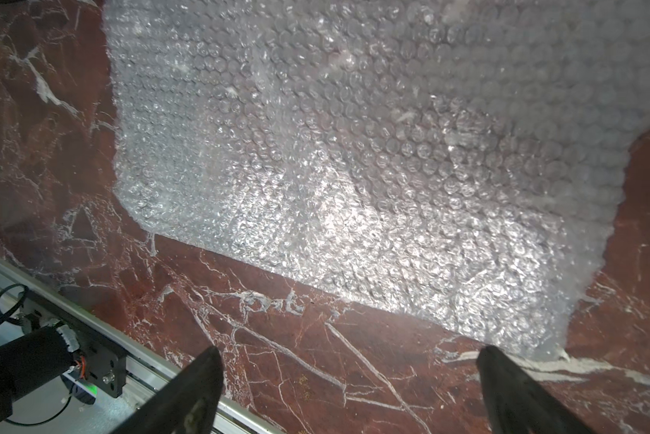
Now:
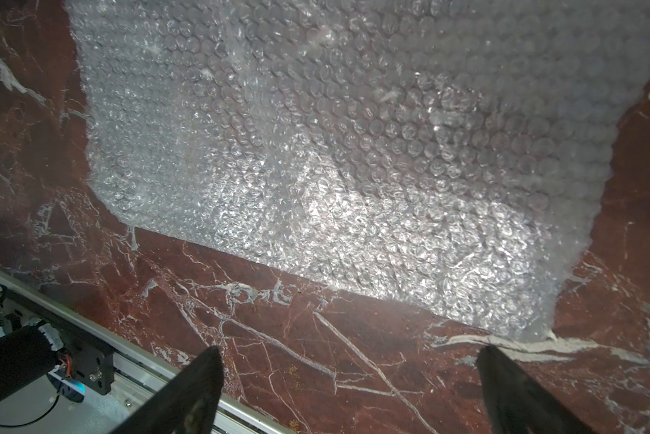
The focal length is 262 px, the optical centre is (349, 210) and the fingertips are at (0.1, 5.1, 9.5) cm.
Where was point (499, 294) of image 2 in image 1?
[511, 312]
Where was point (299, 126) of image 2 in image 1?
[318, 143]
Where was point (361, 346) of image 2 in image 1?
[371, 359]
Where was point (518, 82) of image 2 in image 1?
[532, 107]
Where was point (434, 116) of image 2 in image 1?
[449, 137]
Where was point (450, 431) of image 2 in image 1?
out of view
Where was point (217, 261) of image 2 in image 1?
[233, 270]
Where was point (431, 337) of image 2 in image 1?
[442, 352]
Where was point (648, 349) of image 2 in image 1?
out of view
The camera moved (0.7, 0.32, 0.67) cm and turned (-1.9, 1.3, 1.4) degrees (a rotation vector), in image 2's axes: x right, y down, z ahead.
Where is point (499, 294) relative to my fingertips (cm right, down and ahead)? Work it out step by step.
Match in image 1: (511, 312)
Lens distortion: small
With the camera's turn undone = (511, 312) rotated by (1.9, -1.3, -1.4) degrees = (503, 297)
Disparity in x = 503 − 499 = 4 px, too small to triangulate
Estimated depth ≈ 17.6 cm
Right of the camera ≈ 10.1 cm
Down from the camera ≈ 5.3 cm
From the fingertips = (right, down, depth) − fingertips = (10.1, 5.3, 17.6) − (0.1, 5.1, 9.5) = (10.0, 0.2, 8.1) cm
Would the fingertips close on that exact spot? no
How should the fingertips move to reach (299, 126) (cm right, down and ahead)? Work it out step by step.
Match in image 1: (318, 143)
Lens distortion: small
With the camera's turn undone = (318, 143) rotated by (1.9, -1.3, -1.4) degrees = (310, 134)
Disparity in x = 310 − 299 = 11 px
Pixels from centre = 310 − 349 = -39 px
Depth = (focal length × move right − pixels from centre × move ahead) / disparity = (262 × 0.7 − (-39) × 0.67) / 11 = (183.4 − (-26.13)) / 11 = 209.53 / 11 = 19.0 cm
Right of the camera ≈ -3.7 cm
Down from the camera ≈ -5.7 cm
From the fingertips = (right, down, depth) − fingertips = (-3.7, -5.7, 19.0) − (0.1, 5.1, 9.5) = (-3.8, -10.8, 9.5) cm
Would the fingertips close on that exact spot? no
